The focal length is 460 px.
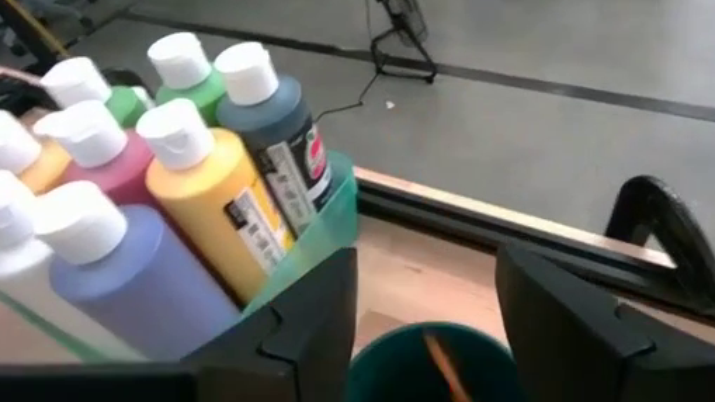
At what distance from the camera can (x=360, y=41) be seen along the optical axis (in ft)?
6.998

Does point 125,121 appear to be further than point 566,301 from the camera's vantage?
Yes

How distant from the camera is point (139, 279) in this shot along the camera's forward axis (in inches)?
7.82

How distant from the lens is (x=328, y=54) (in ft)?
6.971

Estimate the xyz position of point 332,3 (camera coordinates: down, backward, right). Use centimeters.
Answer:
(-106.9, -243.8, -13.2)

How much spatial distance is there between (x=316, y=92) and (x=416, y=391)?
71.96 inches

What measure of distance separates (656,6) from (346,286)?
2402 millimetres

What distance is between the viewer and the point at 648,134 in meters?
1.434

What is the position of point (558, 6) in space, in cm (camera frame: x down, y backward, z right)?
(-90.9, -201.9, 93.9)

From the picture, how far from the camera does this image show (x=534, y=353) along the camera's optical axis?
0.272ft

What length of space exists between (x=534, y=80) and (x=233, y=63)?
1711mm

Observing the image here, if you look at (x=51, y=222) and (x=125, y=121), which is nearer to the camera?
(x=51, y=222)

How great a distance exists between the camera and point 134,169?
0.791 ft

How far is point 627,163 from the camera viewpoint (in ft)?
4.517

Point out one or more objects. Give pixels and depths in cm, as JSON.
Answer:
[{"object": "cup", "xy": [417, 383], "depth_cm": 20.8}]

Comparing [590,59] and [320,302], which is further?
[590,59]

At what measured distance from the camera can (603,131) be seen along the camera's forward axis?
1483mm

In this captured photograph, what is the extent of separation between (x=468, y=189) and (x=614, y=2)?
1.303 m
